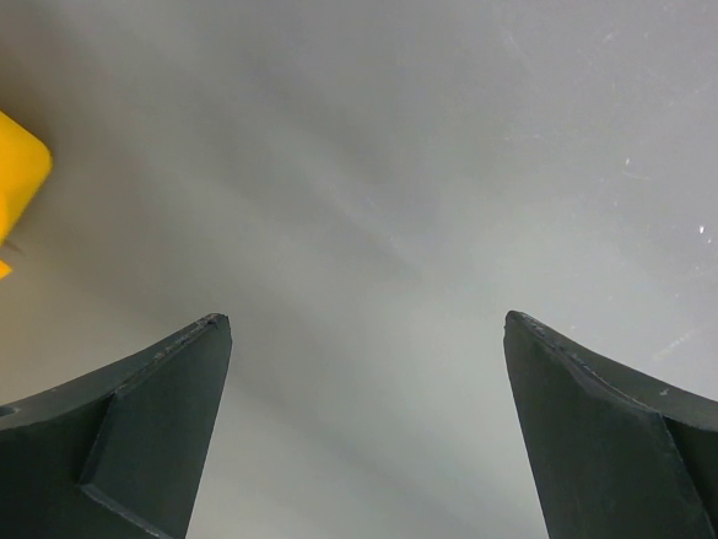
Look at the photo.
If I drew a straight line from the surface at column 340, row 279 to the surface at column 6, row 254, how long would it be? No need to be exact.
A straight line from the surface at column 340, row 279 to the surface at column 6, row 254 would be 14 cm long.
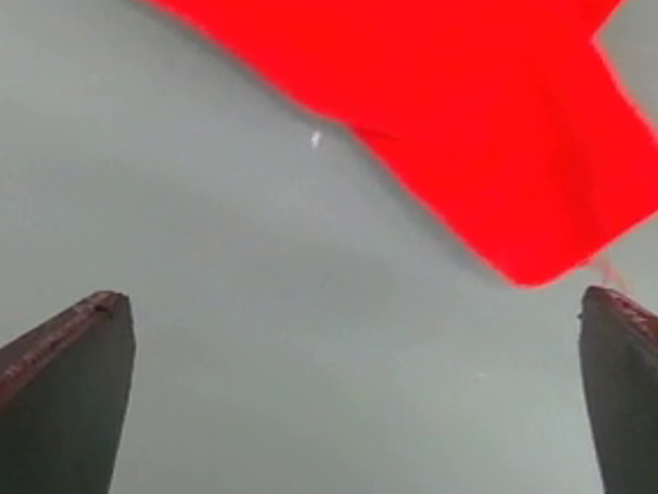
If I drew a straight line from the surface at column 472, row 211 to the surface at column 100, row 169, how long would it be? No need to be exact.
A straight line from the surface at column 472, row 211 to the surface at column 100, row 169 would be 10 cm long.
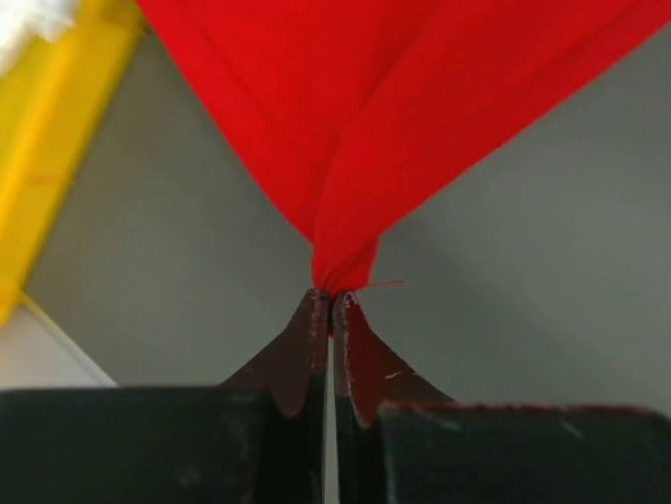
If I drew a straight line from the surface at column 225, row 298 to the surface at column 539, row 322, how long would it be? No need to be exact.
A straight line from the surface at column 225, row 298 to the surface at column 539, row 322 would be 21 cm long.
